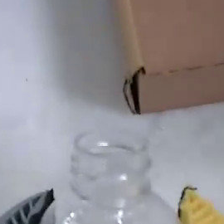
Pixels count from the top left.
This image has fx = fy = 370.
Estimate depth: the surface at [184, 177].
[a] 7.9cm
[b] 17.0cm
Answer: [b]
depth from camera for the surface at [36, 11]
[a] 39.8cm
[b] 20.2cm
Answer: [b]
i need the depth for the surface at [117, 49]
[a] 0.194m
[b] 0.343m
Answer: [a]
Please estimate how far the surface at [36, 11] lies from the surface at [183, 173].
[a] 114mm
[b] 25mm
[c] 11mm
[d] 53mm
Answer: [a]
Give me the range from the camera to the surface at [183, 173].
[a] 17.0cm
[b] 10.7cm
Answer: [a]
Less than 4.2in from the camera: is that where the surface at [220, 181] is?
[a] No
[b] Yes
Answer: [a]
